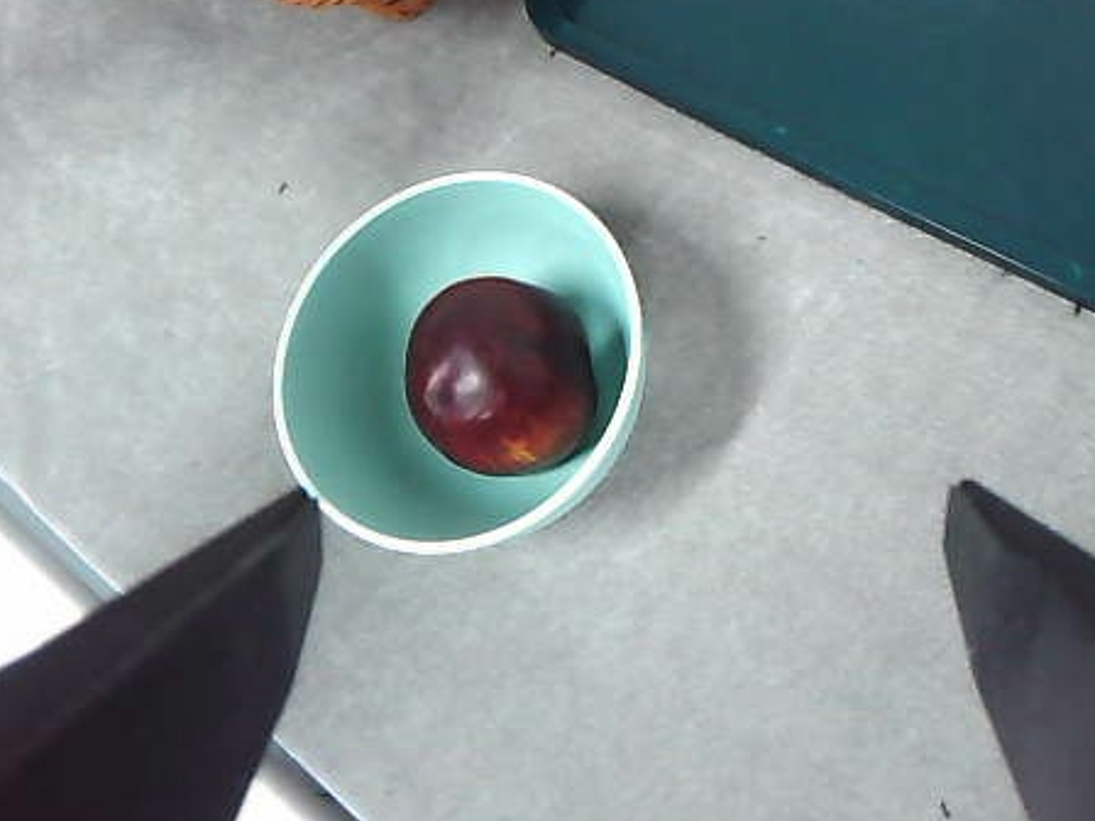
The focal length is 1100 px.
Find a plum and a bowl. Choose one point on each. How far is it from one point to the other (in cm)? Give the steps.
Plum: at (502, 392), depth: about 32.6 cm
Bowl: at (355, 448), depth: about 35.6 cm
Difference across the image: about 5.5 cm
Depth difference = 35.6 - 32.6 = 3.0 cm
Straight-line distance = sqrt(difference across the image^2 + depth difference^2) = sqrt(5.5^2 + 3.0^2) = 6.3 cm
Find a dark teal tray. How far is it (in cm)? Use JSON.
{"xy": [1044, 32], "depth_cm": 37.7}
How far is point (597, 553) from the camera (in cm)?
35.6
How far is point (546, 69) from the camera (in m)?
0.433
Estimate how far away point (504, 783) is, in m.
0.336
